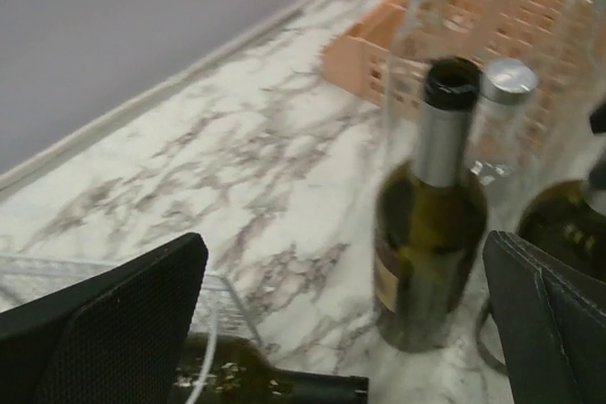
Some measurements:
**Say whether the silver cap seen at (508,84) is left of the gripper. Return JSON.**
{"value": false}

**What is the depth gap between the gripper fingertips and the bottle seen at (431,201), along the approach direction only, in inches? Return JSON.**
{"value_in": 3.5}

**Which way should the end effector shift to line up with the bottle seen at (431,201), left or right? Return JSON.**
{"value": "right"}

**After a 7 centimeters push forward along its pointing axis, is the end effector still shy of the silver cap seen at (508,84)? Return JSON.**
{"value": true}

